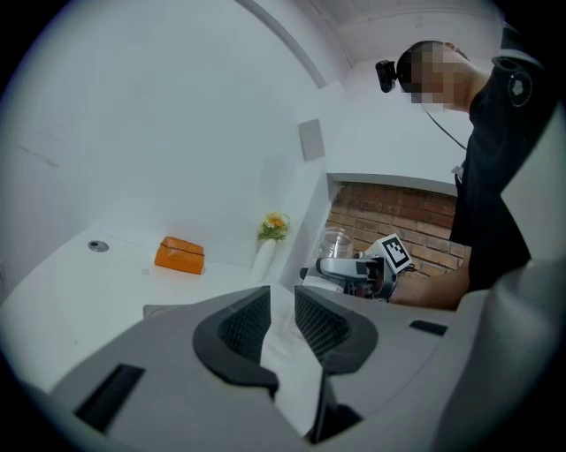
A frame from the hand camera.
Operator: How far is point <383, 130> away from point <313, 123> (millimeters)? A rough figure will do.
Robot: I get 393 mm.
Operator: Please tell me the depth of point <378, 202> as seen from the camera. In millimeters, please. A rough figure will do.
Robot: The camera is 614 mm from point <378, 202>.
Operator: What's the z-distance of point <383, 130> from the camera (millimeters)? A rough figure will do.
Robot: Roughly 535 mm from the viewpoint.
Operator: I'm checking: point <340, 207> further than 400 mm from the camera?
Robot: yep
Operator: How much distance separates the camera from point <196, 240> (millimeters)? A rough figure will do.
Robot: The camera is 480 mm from point <196, 240>.
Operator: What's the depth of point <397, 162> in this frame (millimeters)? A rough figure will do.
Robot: Close to 468 mm.
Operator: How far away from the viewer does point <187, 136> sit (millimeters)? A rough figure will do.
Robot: Approximately 365 mm.
